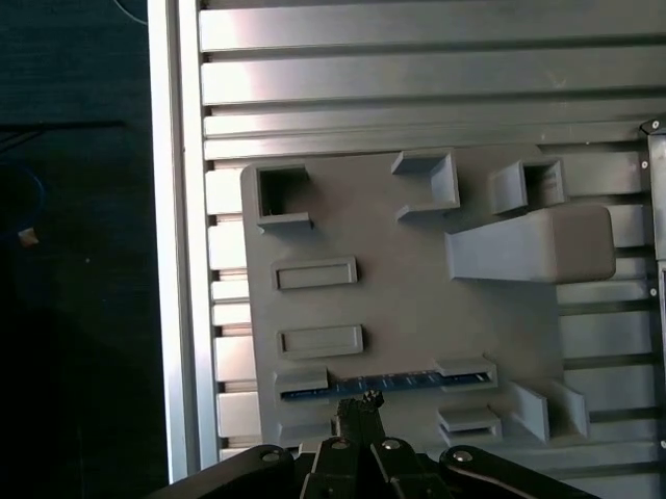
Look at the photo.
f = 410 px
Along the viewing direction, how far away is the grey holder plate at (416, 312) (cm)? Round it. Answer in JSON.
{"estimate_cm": 29}
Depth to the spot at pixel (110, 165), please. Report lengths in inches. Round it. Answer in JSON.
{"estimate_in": 44}
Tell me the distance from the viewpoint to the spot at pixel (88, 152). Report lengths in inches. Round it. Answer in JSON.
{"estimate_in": 44}
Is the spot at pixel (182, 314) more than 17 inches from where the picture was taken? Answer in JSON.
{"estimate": false}
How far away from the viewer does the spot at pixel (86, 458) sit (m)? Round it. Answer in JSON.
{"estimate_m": 1.09}
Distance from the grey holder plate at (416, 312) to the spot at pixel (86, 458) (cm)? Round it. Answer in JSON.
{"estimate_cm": 119}
